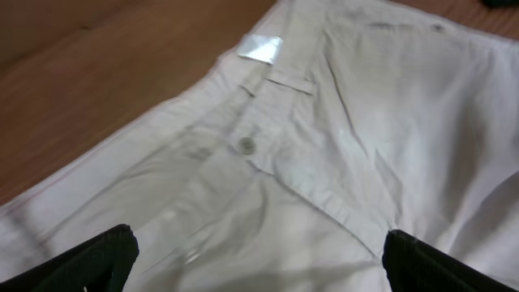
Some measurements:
- the cloth at column 375, row 117 lateral side vs the fingertips: right
- the cloth at column 375, row 117 approach depth from the gripper tips: 194 mm
